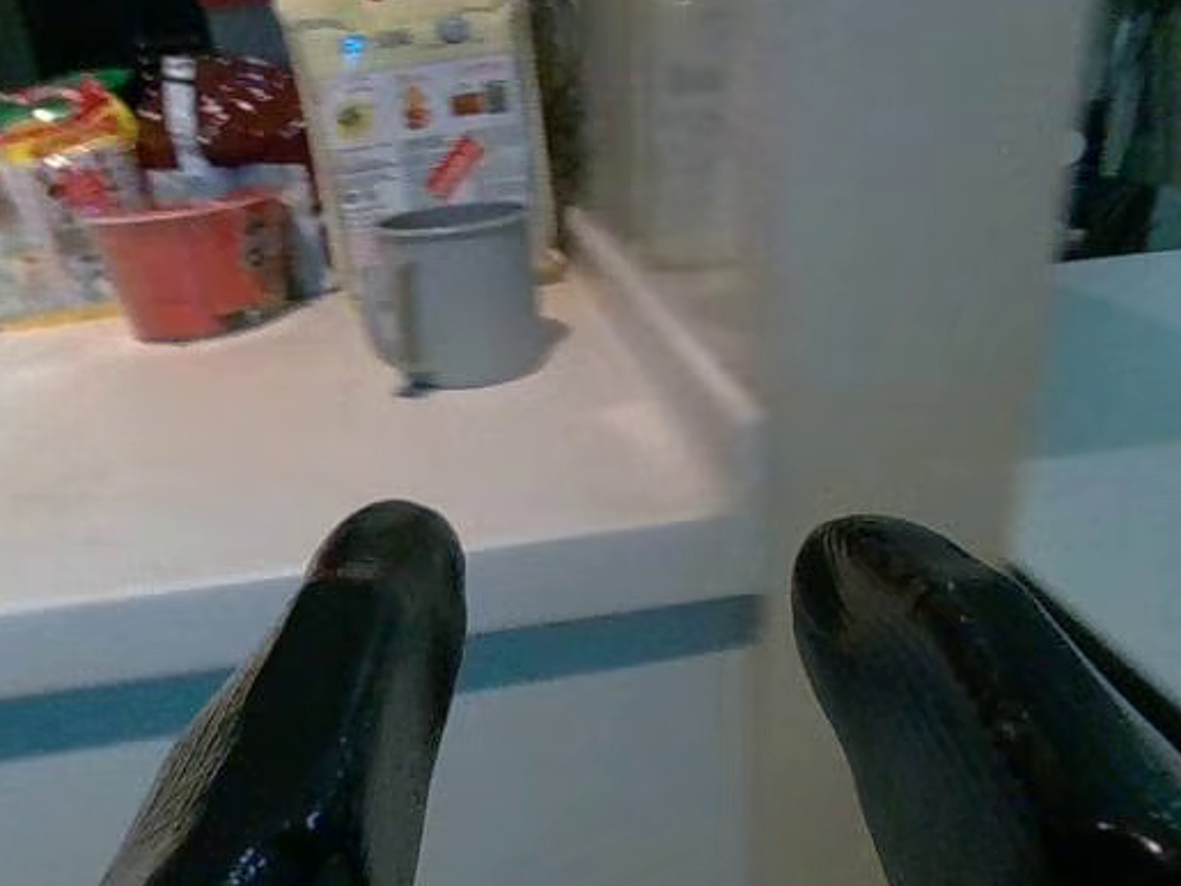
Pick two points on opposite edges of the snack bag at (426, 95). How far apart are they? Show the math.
Real span ~ 13.8 cm
Opposite edges: (310, 118), (532, 74)
Apparent span = sqrt((532 - 310)**2 + (118 - 74)**2) = 226 px
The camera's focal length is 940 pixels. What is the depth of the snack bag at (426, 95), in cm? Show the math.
Depth = focal length * real span / apparent span = 940 * 13.8 / 226 = 57.4 cm
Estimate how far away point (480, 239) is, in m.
0.430
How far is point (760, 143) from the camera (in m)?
0.273
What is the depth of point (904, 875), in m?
0.081
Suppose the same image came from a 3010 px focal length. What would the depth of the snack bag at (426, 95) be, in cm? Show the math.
Depth = focal length * real span / apparent span = 3010 * 13.8 / 226 = 183.8 cm
